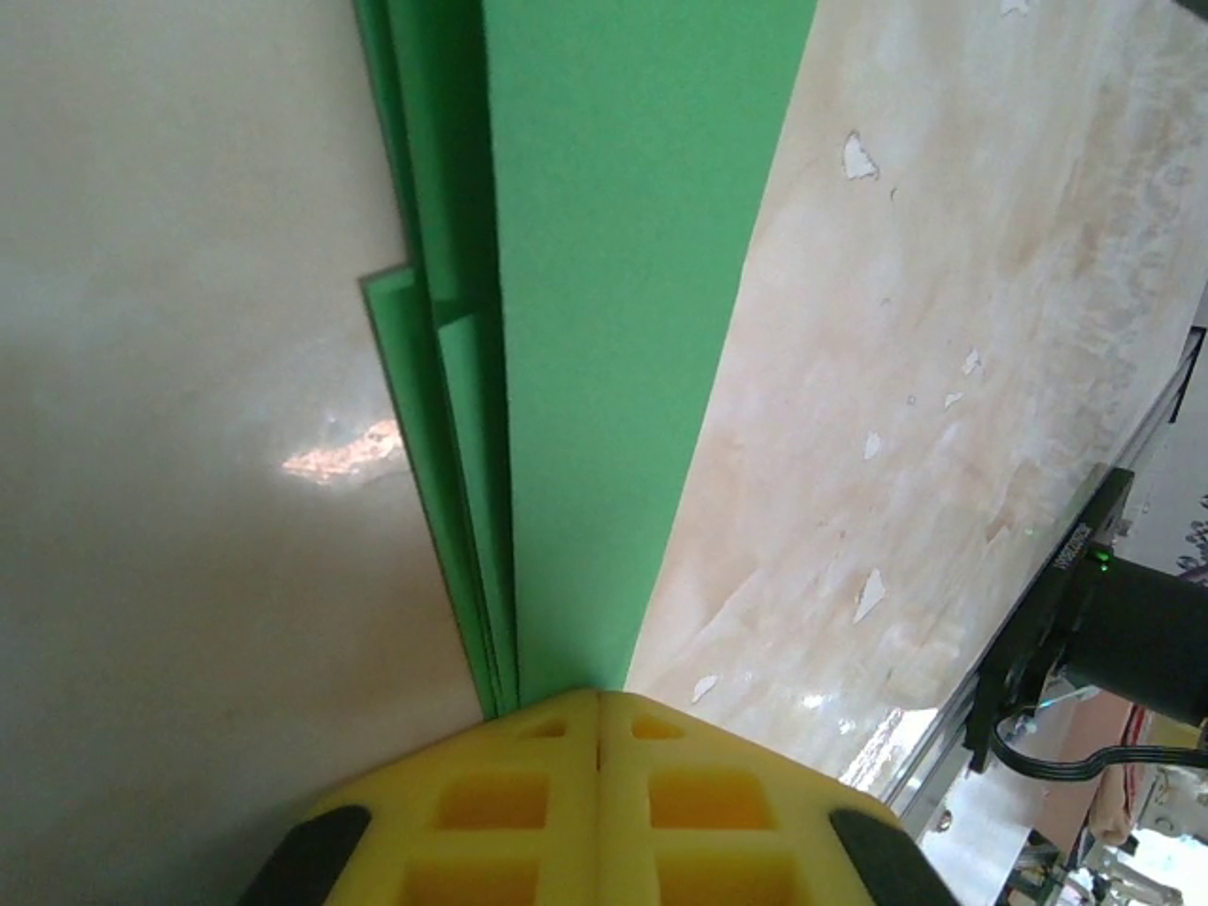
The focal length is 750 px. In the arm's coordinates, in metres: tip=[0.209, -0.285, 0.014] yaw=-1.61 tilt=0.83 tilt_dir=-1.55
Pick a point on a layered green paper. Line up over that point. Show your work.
Layered green paper: pixel (604, 284)
Where the gripper would land: (585, 722)
Offset right in the image ≈ -0.002 m
Offset up in the image ≈ 0.056 m
Image right, in the arm's axes = (cos(yaw), sin(yaw)) = (cos(-1.61), sin(-1.61)) = (-0.039, -0.999)
Image up, in the arm's axes = (-sin(yaw), cos(yaw)) = (0.999, -0.039)
Move = offset right * image right + offset up * image up = -0.002 * (-0.039, -0.999) + 0.056 * (0.999, -0.039) = (0.056, 0.000) m
Goal = tip + move = (0.209, -0.285) + (0.056, 0.000) = (0.265, -0.285) m
Distance to move = sqrt(0.056^2 + 0.000^2) = 0.056 m
Lined up to begin with (within 0.02 m)? 0.056 >= 0.02, so no
